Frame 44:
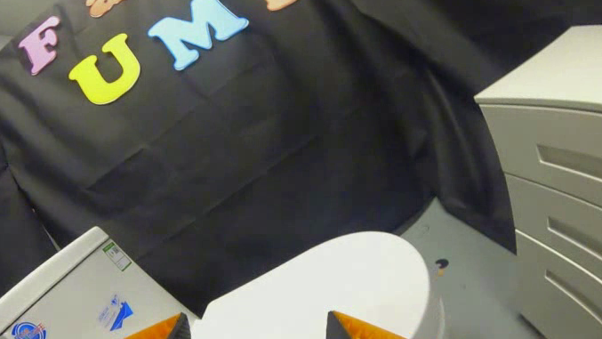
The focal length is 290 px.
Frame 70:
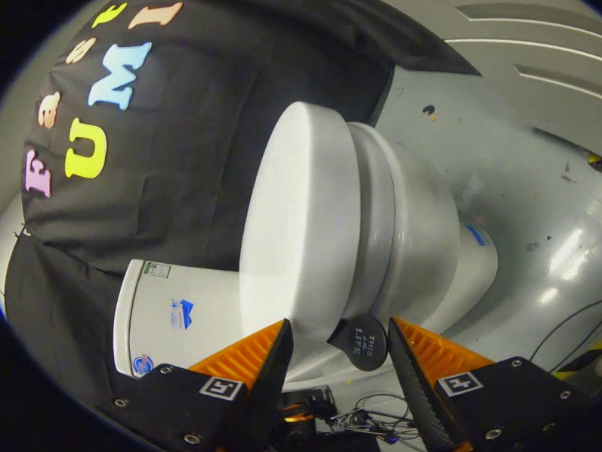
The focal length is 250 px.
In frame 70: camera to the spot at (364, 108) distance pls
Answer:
100.7 cm from the camera.
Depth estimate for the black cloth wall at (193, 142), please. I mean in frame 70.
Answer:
Estimated at 93.8 cm.
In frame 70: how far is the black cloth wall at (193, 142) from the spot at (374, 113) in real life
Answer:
The distance is about 84.4 cm.
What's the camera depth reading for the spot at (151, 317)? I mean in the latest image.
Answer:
Depth: 40.4 cm.
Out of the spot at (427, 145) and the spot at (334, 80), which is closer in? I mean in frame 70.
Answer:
The spot at (427, 145) sits closer.
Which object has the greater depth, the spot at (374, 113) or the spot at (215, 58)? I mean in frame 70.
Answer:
The spot at (374, 113), I'd say.
